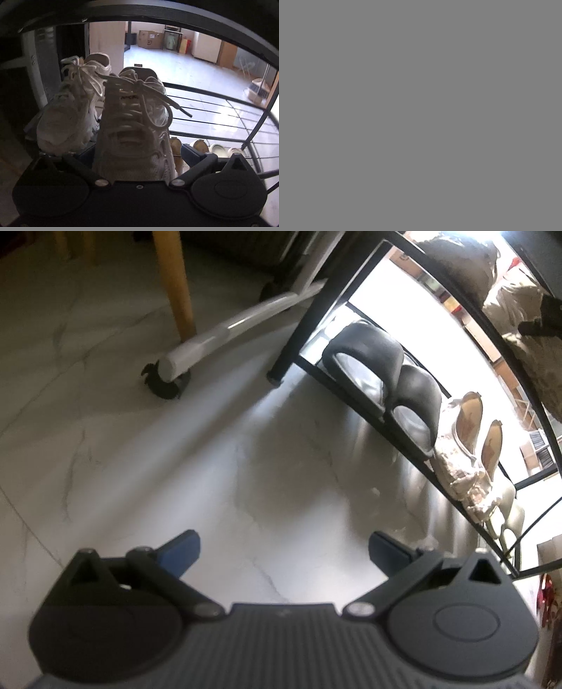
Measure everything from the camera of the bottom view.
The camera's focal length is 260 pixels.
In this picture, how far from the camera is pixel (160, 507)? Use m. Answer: approx. 0.223 m
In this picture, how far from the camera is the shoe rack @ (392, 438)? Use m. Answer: approx. 0.326 m
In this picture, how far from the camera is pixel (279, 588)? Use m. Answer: approx. 0.241 m
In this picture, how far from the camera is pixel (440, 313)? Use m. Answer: approx. 1.475 m
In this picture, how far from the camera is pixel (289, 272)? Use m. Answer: approx. 0.335 m
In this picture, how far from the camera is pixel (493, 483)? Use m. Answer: approx. 0.348 m
